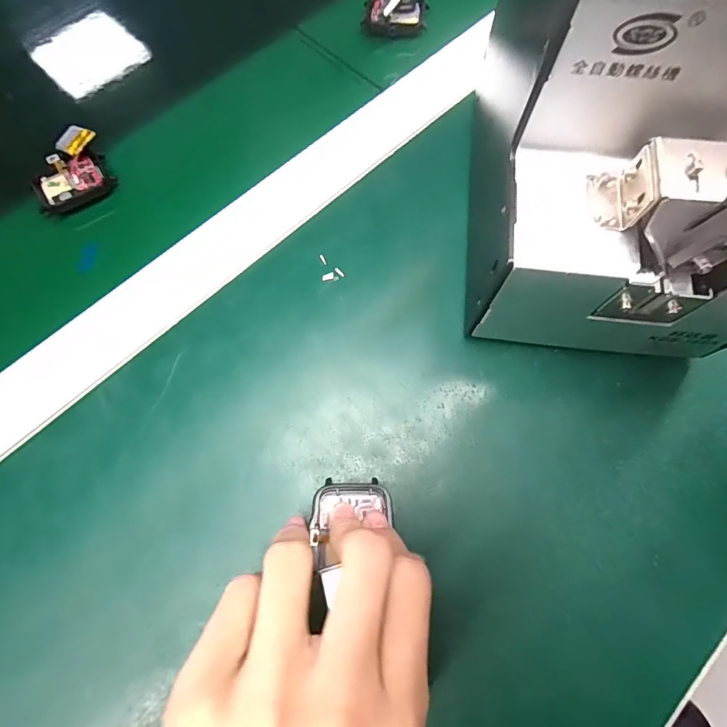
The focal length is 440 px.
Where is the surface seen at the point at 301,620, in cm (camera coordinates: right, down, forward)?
(-2.1, 8.6, 14.7)

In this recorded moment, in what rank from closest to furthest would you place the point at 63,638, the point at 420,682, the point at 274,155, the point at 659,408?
the point at 420,682, the point at 63,638, the point at 659,408, the point at 274,155

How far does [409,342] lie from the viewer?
0.800 ft

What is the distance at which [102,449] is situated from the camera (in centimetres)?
22.5

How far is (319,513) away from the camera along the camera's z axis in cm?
20.5

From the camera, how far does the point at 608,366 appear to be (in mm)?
234

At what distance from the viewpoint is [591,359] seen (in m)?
0.233

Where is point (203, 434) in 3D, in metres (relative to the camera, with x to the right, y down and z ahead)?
(-0.084, 0.037, 0.230)

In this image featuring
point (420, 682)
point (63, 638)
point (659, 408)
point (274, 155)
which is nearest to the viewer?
point (420, 682)

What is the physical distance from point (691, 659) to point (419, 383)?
0.172 m

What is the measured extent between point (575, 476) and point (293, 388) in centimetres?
15.1

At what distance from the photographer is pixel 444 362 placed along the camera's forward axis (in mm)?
239

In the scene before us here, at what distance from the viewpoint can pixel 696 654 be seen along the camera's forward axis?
0.637ft

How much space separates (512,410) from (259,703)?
166 mm

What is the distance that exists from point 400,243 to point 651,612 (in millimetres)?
222

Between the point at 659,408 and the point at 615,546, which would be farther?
the point at 659,408

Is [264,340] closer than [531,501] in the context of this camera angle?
No

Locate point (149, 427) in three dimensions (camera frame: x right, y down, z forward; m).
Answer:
(-0.111, 0.033, 0.229)

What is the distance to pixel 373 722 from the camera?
130 mm

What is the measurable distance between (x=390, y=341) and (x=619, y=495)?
0.138 m

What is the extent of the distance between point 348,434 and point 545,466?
3.97 inches

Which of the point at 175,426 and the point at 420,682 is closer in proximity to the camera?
the point at 420,682

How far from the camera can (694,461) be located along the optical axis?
222mm
